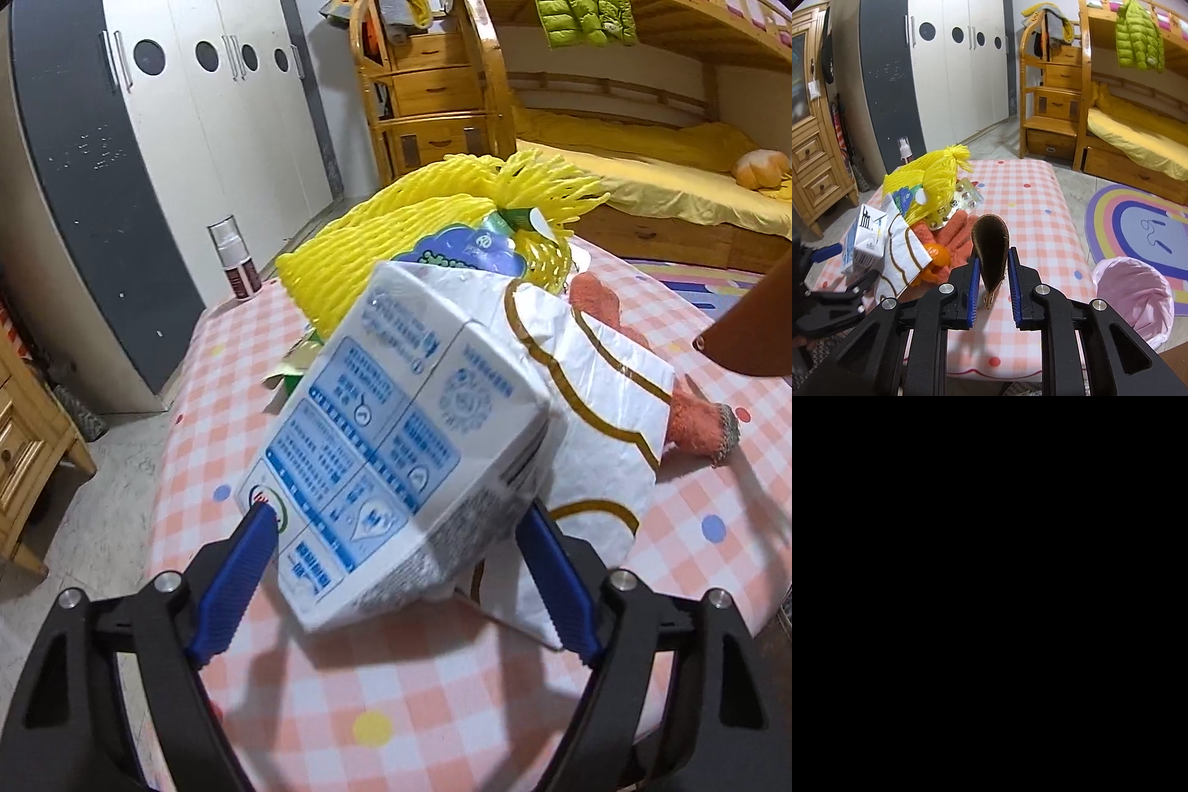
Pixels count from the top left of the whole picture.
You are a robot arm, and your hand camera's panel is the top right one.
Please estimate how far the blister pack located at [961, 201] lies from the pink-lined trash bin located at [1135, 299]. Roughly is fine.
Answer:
about 54 centimetres
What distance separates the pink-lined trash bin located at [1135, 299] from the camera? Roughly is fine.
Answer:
about 36 centimetres
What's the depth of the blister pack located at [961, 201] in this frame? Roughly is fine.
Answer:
about 28 centimetres
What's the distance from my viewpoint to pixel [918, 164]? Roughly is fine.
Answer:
about 30 centimetres
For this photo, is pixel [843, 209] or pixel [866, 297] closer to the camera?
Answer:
pixel [866, 297]
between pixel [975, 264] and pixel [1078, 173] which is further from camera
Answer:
pixel [1078, 173]
